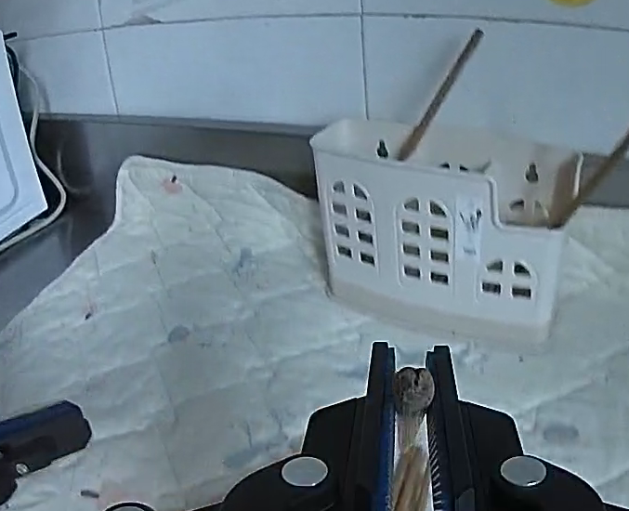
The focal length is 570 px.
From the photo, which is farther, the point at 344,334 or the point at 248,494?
the point at 344,334

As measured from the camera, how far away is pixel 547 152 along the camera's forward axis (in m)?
0.385

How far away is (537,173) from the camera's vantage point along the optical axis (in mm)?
395

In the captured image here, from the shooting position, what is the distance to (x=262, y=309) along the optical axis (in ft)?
1.619

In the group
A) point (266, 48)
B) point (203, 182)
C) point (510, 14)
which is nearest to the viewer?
point (510, 14)

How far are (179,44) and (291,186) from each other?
7.73 inches

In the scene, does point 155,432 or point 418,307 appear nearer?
point 155,432

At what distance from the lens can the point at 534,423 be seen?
35.1 centimetres

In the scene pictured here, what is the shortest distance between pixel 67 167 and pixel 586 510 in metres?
0.794

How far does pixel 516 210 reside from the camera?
0.416m

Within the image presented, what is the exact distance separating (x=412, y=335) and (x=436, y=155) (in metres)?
0.143

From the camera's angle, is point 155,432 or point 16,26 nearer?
point 155,432

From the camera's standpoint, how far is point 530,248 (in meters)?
0.368

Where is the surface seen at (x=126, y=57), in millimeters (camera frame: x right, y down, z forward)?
(-223, -223, 610)

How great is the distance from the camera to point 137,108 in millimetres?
643

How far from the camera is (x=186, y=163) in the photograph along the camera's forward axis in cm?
61.9

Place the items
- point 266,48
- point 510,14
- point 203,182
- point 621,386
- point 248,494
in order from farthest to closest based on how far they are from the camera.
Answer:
point 203,182 → point 266,48 → point 510,14 → point 621,386 → point 248,494

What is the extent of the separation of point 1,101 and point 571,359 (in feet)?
2.169

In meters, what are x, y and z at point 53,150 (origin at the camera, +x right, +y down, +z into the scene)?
(-0.372, -0.140, 0.738)

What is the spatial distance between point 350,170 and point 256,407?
0.184m

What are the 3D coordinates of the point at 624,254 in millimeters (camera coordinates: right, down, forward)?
(256, 2, 425)

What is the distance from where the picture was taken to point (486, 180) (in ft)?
1.161

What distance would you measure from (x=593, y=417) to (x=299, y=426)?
7.88 inches
